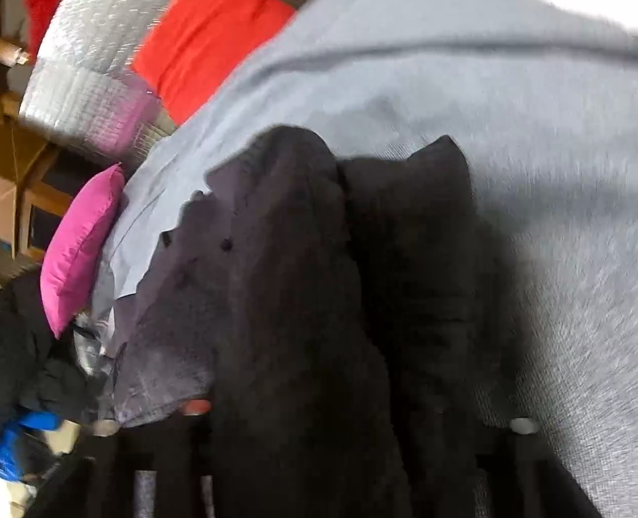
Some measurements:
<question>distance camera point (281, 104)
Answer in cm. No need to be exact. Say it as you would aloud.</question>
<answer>Twenty-nine centimetres</answer>
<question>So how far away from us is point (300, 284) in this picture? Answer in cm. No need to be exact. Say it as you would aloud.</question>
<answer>Nine centimetres</answer>
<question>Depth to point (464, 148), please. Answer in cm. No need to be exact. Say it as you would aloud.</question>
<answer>Fourteen centimetres</answer>
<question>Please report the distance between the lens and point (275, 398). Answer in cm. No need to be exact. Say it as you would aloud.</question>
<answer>Seven centimetres</answer>
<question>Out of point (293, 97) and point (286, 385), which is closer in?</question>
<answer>Point (286, 385)</answer>
